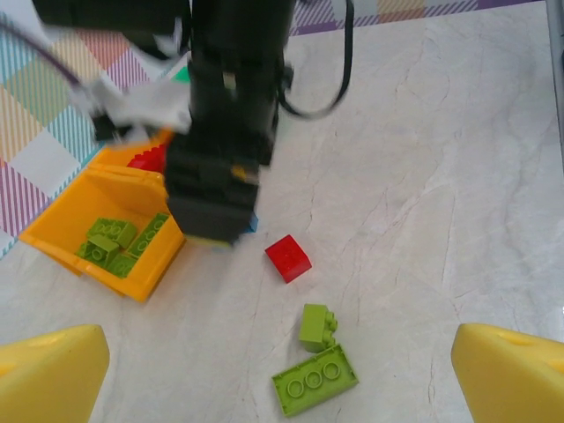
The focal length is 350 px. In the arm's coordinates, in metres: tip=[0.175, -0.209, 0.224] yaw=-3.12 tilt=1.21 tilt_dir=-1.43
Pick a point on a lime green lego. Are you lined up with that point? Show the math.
Lime green lego: at (323, 376)
Going straight down, the gripper lands: below the picture
Gap right in the picture ≈ -0.028 m
Gap up in the picture ≈ 0.051 m
Picture right, in the arm's axes = (cos(yaw), sin(yaw)) = (cos(-3.12), sin(-3.12)) = (-1.000, -0.022)
Picture up, in the arm's axes = (-sin(yaw), cos(yaw)) = (0.022, -1.000)
Move = gap right · picture right + gap up · picture up = -0.028 · (-1.000, -0.022) + 0.051 · (0.022, -1.000) = (0.029, -0.050) m
New position = tip + move = (0.175, -0.209) + (0.029, -0.050) = (0.204, -0.259) m
Distance to move = √(0.029² + (-0.050)²) = 0.058 m
Lined up (within 0.02 m)? 0.058 ≥ 0.02, so no
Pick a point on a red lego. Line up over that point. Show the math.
Red lego: at (286, 256)
Going straight down, the gripper lands: below the picture
Gap right in the picture ≈ -0.051 m
Gap up in the picture ≈ 0.164 m
Picture right, in the arm's axes = (cos(yaw), sin(yaw)) = (cos(-3.12), sin(-3.12)) = (-1.000, -0.022)
Picture up, in the arm's axes = (-sin(yaw), cos(yaw)) = (0.022, -1.000)
Move = gap right · picture right + gap up · picture up = -0.051 · (-1.000, -0.022) + 0.164 · (0.022, -1.000) = (0.055, -0.163) m
New position = tip + move = (0.175, -0.209) + (0.055, -0.163) = (0.230, -0.372) m
Distance to move = √(0.055² + (-0.163)²) = 0.172 m
Lined up before moving (within 0.02 m)? 0.172 ≥ 0.02, so no
